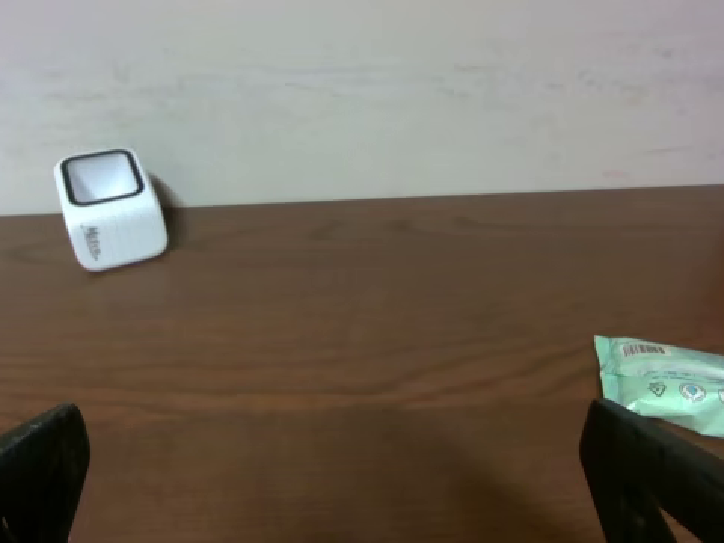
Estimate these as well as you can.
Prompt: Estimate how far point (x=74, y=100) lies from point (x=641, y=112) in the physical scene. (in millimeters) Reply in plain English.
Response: Best guess: 663 mm.

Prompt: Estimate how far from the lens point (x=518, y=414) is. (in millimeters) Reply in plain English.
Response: About 321 mm from the camera.

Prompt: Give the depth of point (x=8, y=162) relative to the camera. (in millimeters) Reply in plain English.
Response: About 557 mm.

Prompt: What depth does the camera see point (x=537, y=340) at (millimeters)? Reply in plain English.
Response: Roughly 384 mm.

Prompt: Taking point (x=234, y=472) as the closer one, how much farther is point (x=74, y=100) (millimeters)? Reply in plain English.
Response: It's 251 mm deeper.

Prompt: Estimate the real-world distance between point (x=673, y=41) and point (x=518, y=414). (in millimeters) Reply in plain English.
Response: Best guess: 492 mm.

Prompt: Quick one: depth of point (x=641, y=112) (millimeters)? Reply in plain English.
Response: Somewhere near 603 mm.

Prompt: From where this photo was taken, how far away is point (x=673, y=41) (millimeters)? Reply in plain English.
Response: Point (x=673, y=41) sits about 565 mm away.

